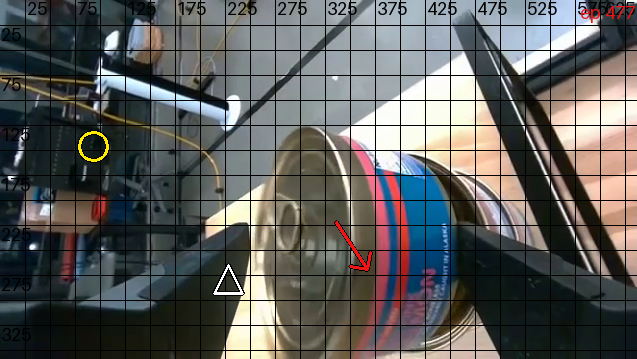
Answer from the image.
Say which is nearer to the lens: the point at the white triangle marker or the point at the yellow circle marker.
The point at the white triangle marker, by the look of it.
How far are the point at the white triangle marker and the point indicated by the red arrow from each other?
About 38 mm, straight-line.
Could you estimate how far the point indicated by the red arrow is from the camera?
The depth is 86 mm.
